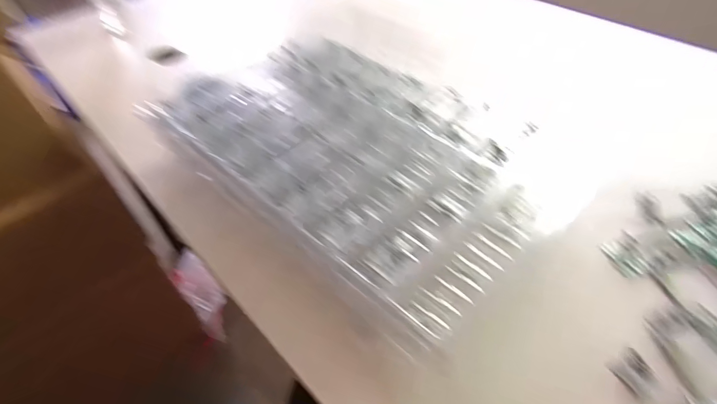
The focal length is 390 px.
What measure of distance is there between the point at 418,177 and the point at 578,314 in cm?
22.4

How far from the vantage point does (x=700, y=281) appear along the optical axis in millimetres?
387

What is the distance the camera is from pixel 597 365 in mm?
375

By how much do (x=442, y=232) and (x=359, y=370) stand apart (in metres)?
0.167

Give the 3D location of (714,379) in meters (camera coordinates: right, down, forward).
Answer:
(0.308, 0.154, 0.341)

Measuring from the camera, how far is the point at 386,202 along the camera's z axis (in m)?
0.368

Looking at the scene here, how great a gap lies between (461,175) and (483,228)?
0.072m

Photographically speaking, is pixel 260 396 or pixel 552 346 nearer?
pixel 552 346

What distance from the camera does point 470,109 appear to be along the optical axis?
0.463 metres

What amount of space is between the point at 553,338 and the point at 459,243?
6.89 inches

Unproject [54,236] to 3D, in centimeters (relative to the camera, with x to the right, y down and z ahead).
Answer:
(-73.0, 8.2, 94.3)

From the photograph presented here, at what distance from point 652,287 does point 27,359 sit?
1.310m

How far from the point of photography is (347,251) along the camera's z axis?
1.077 ft

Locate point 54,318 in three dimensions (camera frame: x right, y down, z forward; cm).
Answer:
(-78.3, 30.1, 101.1)

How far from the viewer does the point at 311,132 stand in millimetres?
431

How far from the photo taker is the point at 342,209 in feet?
1.166

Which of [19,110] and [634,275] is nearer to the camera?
[634,275]

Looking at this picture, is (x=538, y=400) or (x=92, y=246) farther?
(x=92, y=246)

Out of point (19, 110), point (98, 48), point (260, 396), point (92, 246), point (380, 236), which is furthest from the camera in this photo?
point (260, 396)

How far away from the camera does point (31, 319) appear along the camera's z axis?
3.163ft

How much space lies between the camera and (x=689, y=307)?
374 mm

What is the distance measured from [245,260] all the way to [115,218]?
86.8cm

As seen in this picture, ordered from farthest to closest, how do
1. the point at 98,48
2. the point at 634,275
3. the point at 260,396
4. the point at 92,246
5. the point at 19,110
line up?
1. the point at 260,396
2. the point at 92,246
3. the point at 98,48
4. the point at 19,110
5. the point at 634,275
